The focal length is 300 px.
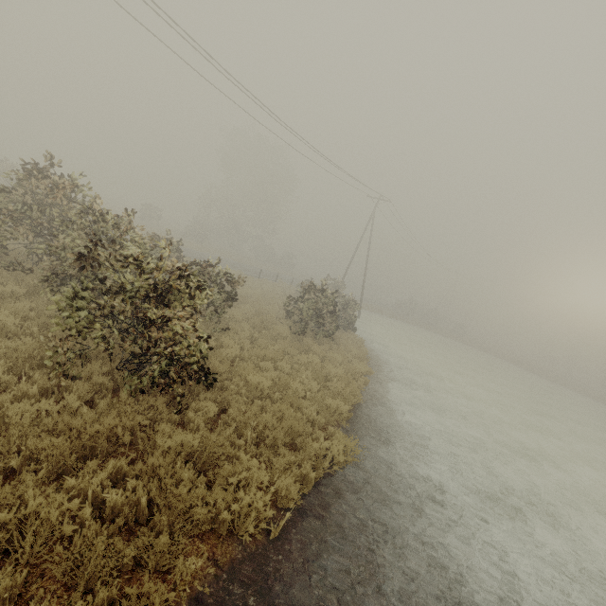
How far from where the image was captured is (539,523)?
24.6ft

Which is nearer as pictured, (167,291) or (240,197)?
(167,291)

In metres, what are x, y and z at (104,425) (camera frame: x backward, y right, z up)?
(-4.78, -3.13, -1.93)

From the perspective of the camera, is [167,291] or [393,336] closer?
[167,291]

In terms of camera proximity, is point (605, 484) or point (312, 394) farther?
point (605, 484)

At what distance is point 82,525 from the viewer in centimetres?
342

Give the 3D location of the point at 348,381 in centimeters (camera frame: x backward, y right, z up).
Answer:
(-1077, 163, -278)

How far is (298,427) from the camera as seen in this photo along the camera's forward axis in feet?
20.6

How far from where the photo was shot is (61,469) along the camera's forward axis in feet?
12.9

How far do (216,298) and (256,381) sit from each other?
3.70 metres

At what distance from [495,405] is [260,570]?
18588 mm

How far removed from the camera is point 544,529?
7312mm

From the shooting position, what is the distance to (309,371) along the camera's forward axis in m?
9.70

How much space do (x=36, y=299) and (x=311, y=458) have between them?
27.0 feet

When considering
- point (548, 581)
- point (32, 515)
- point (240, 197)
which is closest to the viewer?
point (32, 515)

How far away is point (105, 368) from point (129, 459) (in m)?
2.30

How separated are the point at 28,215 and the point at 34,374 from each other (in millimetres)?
5717

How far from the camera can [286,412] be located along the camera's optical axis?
21.8ft

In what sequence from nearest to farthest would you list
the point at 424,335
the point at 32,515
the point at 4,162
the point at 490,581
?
the point at 32,515, the point at 490,581, the point at 4,162, the point at 424,335

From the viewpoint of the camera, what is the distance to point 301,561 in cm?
417

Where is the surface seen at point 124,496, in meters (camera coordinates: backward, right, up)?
(-3.79, -2.23, -2.42)
